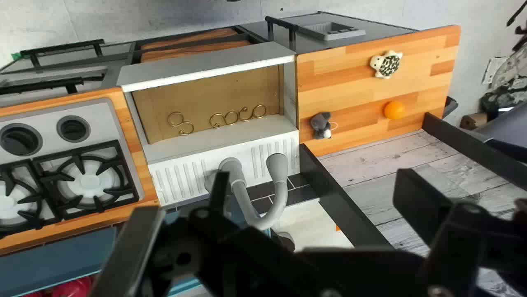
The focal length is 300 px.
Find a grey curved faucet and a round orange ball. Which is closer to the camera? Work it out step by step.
Grey curved faucet: at (281, 192), depth ≈ 48.3 cm
Round orange ball: at (394, 109), depth ≈ 70.2 cm
Depths: 48.3 < 70.2
Answer: grey curved faucet
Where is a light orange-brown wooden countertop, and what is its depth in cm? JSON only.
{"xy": [342, 87], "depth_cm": 64.1}
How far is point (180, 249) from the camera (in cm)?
11.2
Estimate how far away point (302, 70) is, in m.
0.597
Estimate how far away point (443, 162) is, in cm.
66.7
